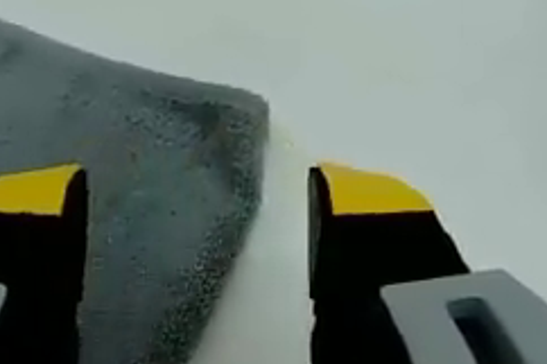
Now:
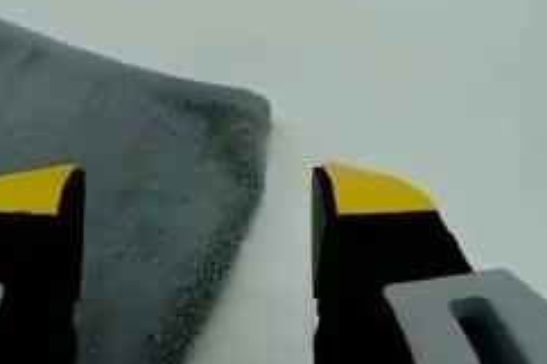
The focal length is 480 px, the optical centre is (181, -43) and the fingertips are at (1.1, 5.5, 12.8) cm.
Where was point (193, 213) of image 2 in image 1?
[184, 224]
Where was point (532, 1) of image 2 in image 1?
out of view
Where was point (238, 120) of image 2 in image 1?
[233, 123]
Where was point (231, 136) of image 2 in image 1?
[225, 140]
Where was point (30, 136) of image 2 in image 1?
[6, 138]
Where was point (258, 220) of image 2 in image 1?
[254, 228]
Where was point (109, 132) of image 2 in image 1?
[91, 132]
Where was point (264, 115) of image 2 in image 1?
[262, 117]
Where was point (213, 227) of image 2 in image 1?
[206, 236]
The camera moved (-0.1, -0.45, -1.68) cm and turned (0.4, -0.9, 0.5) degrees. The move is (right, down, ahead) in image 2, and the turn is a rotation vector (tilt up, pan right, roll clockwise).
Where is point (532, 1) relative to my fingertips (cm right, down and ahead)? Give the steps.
In image 1: out of view, so can't triangulate
Estimated depth: about 23.5 cm
Right of the camera: about 21.4 cm
Down from the camera: about 2.7 cm
Offset = (right, down, depth) - fingertips = (21.4, 2.7, 23.5) - (1.1, 5.5, 12.8) = (20.3, -2.8, 10.7) cm
Is that point where the fingertips would close? no
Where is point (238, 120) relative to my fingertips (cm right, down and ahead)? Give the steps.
In image 1: (233, 123)
Lens distortion: small
Corrected for the turn = (233, 123) rotated by (-0.4, 0.9, -0.5) degrees = (242, 127)
Disparity in y = 127 - 120 = 7 px, too small to triangulate
Estimated depth: about 20.5 cm
Right of the camera: about 2.5 cm
Down from the camera: about 7.4 cm
Offset = (right, down, depth) - fingertips = (2.5, 7.4, 20.5) - (1.1, 5.5, 12.8) = (1.4, 1.9, 7.7) cm
Is that point where the fingertips would close? no
